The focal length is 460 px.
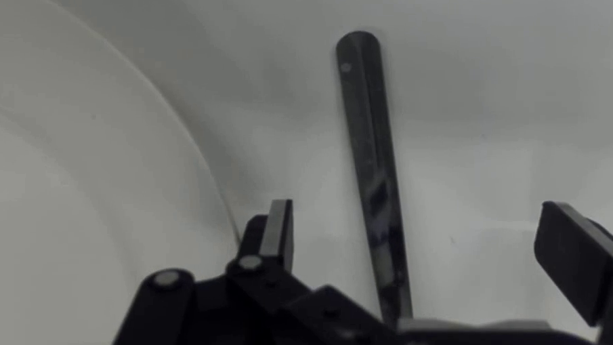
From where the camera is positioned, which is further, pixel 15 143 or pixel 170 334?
pixel 15 143

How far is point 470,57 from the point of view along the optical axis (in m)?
0.16

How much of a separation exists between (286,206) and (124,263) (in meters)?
0.06

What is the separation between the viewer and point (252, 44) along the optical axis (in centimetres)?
16.7

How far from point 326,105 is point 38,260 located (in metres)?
0.12

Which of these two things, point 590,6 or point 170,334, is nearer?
point 170,334

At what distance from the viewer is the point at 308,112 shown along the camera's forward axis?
0.550ft

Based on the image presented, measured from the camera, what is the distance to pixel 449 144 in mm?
165

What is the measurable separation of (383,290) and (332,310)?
7.8 centimetres

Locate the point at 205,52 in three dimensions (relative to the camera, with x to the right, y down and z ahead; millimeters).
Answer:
(-36, -44, 169)

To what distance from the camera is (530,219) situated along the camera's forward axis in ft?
0.54

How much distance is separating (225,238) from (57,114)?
70mm

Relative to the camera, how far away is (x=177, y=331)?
0.303 feet

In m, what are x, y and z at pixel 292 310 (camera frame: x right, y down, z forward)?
(-0.003, 0.028, 0.094)

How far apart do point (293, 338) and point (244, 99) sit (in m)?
0.10

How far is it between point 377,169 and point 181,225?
70mm

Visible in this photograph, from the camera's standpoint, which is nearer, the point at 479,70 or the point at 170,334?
the point at 170,334

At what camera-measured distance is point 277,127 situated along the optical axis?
0.554 feet

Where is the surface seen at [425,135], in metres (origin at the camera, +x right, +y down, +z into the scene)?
(0.043, -0.013, 0.166)

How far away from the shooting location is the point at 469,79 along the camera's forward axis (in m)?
0.16

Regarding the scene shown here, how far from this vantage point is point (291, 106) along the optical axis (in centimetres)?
16.8
